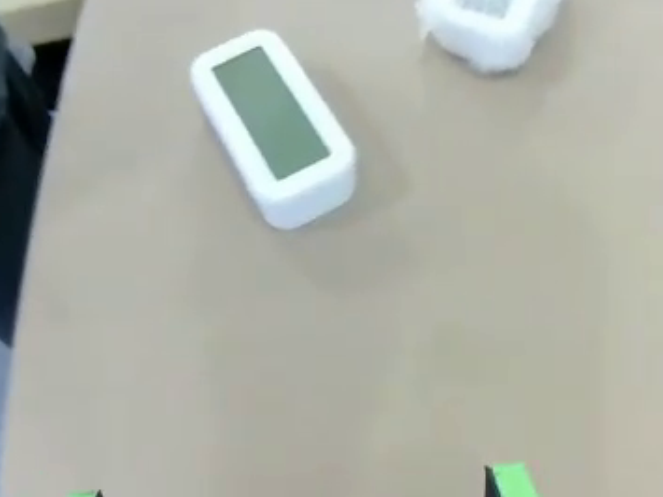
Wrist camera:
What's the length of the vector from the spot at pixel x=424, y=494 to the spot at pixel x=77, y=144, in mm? 363 millimetres
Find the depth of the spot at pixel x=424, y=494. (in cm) 38.9 centimetres
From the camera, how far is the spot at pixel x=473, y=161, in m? 0.477 metres
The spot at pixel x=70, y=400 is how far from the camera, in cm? 42.5 centimetres
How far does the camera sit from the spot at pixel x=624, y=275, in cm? 43.7 centimetres
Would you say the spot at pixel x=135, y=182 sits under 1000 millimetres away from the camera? yes
